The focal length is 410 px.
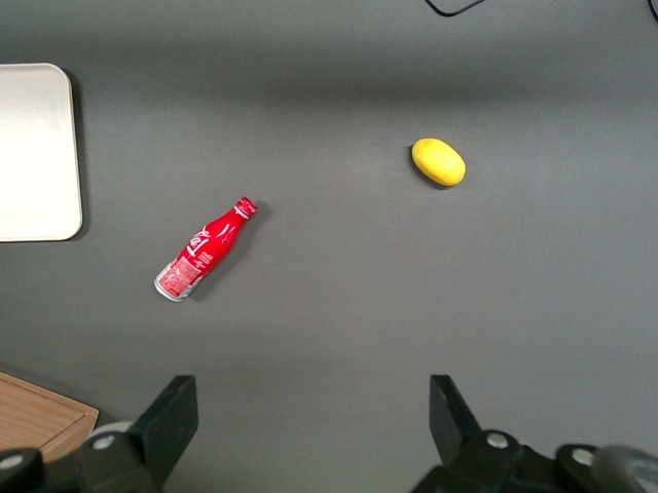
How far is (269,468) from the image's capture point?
63.9 centimetres

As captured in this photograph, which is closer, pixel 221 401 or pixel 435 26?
pixel 435 26

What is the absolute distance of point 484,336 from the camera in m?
0.613

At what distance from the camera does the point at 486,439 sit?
0.103 meters

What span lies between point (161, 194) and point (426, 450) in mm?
568

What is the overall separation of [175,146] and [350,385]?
434 millimetres

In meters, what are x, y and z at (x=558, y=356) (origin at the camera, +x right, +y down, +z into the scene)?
(0.338, 0.172, 0.621)

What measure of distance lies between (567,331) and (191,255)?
0.556 meters

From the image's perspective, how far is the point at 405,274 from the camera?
0.599 metres

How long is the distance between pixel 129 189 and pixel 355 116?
1.105 ft

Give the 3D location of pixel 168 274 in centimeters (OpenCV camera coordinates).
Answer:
(-22.8, 4.3, 55.7)

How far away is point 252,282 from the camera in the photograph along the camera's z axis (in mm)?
599

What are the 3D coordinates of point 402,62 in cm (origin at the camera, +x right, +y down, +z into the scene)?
(9.3, -25.2, 56.8)

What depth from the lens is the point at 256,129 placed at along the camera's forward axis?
1.885 feet

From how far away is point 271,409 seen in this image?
62.6cm

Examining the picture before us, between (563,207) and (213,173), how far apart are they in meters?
0.504

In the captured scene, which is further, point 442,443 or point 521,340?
point 521,340

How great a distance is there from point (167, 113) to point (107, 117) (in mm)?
83

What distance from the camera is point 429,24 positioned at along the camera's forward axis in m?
0.563

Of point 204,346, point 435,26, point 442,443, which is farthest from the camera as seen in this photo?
point 204,346

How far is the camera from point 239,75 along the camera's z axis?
566 millimetres

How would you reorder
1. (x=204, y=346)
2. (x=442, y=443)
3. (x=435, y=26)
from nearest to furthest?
(x=442, y=443) < (x=435, y=26) < (x=204, y=346)

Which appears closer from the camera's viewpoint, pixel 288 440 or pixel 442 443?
pixel 442 443
